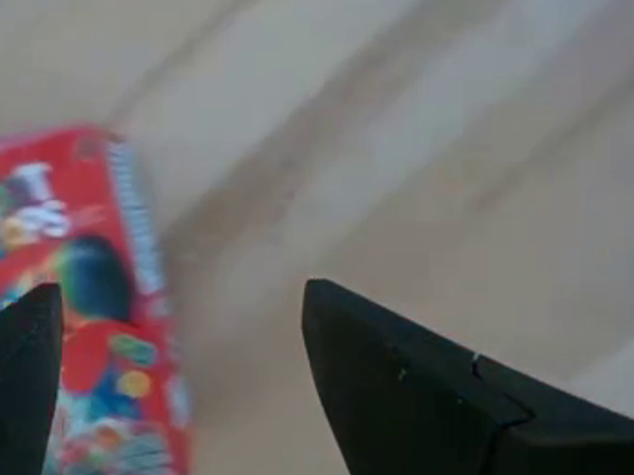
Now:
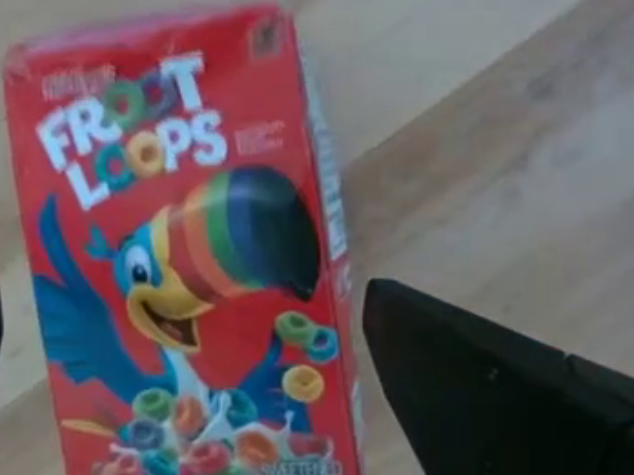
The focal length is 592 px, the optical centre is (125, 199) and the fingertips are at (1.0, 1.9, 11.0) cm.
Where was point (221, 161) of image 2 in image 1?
[65, 233]
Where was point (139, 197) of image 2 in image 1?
[10, 263]
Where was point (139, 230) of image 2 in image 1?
[12, 287]
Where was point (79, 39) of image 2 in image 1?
out of view
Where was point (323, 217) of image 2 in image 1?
[132, 266]
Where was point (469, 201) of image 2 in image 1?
[251, 243]
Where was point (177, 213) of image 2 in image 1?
[39, 272]
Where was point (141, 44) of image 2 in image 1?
[2, 156]
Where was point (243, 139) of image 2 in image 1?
[78, 217]
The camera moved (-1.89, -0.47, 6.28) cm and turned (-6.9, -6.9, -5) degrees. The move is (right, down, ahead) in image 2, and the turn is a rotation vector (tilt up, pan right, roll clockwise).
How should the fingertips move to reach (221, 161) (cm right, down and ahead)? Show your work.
In image 1: (65, 233)
Lens distortion: small
With the camera's turn undone = (65, 233) rotated by (6.9, 6.9, 5) degrees = (137, 159)
Shift in x = 137 - 221 = -84 px
Pixels from centre = 137 - 125 = 12 px
Depth = (focal length * move right - pixels from centre * move ahead) / shift = (592 * (-1.89) - 12 * 6.28) / (-84) = (-1118.88 - 75.36) / (-84) = -1194.24 / (-84) = 14.2 cm
Right of the camera = (x - centre x) * depth / focal length = (221 - 125) * 14.2 / 592 = 2.3 cm
Down from the camera = (y - centre y) * depth / focal length = (161 - 199) * 14.2 / 592 = -0.9 cm
Offset = (right, down, depth) - fingertips = (2.3, -0.9, 14.2) - (1.0, 1.9, 11.0) = (1.3, -2.8, 3.2) cm
Is that point where the fingertips would close? no
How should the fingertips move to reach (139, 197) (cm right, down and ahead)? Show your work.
In image 1: (10, 263)
Lens distortion: small
With the camera's turn undone = (10, 263) rotated by (6.9, 6.9, 5) degrees = (81, 184)
Shift in x = 81 - 139 = -58 px
Pixels from centre = 81 - 125 = -44 px
Depth = (focal length * move right - pixels from centre * move ahead) / shift = (592 * (-1.89) - (-44) * 6.28) / (-58) = (-1118.88 - (-276.32)) / (-58) = -842.56 / (-58) = 14.5 cm
Right of the camera = (x - centre x) * depth / focal length = (139 - 125) * 14.5 / 592 = 0.3 cm
Down from the camera = (y - centre y) * depth / focal length = (197 - 199) * 14.5 / 592 = 0.0 cm
Offset = (right, down, depth) - fingertips = (0.3, 0.0, 14.5) - (1.0, 1.9, 11.0) = (-0.7, -1.9, 3.5) cm
Is that point where the fingertips would close? no
